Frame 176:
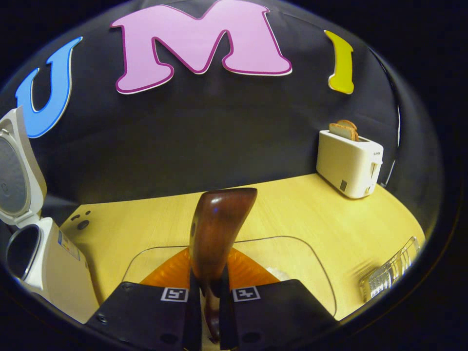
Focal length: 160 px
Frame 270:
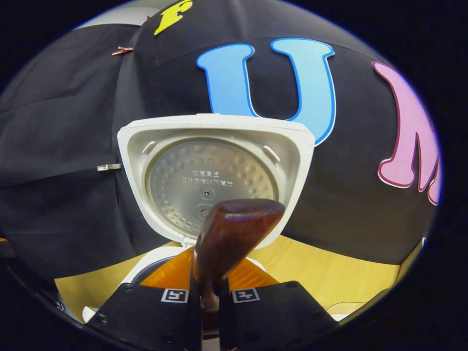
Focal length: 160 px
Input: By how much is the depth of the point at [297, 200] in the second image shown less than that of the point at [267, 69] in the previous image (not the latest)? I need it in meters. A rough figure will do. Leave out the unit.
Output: 0.07
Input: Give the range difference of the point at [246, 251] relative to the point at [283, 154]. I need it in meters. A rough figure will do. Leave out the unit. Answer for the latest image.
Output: -0.10
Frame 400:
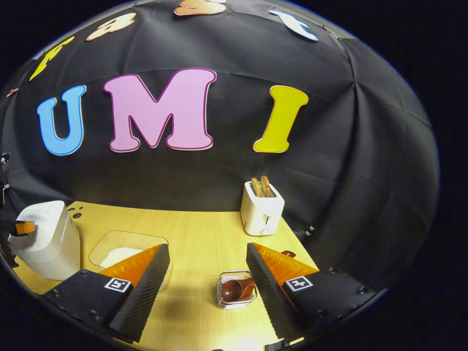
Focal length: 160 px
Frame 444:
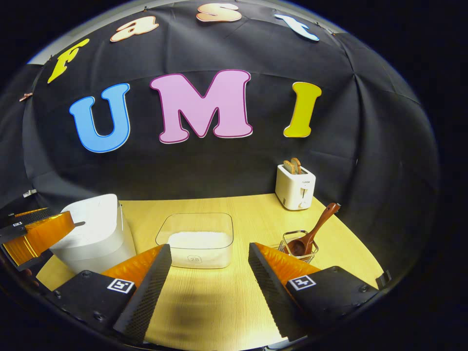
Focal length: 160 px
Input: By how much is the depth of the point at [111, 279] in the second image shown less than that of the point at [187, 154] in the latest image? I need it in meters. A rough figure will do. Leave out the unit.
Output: 0.39
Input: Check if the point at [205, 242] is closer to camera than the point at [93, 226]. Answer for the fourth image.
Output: No
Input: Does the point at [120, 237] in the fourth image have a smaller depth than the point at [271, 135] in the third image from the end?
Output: No
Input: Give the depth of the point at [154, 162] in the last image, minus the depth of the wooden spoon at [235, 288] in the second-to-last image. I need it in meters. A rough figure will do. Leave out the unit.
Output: 0.35
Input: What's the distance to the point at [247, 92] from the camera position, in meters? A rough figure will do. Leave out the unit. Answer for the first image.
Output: 0.29
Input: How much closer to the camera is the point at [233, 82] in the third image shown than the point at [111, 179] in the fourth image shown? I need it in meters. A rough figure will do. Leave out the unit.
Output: 0.18
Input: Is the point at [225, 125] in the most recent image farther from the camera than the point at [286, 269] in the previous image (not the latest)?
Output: Yes
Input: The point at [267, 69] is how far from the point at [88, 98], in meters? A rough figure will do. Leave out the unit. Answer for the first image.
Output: 0.38
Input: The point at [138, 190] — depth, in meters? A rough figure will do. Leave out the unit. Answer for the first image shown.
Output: 0.40
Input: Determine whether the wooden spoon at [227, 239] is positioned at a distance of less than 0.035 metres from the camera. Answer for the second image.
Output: No
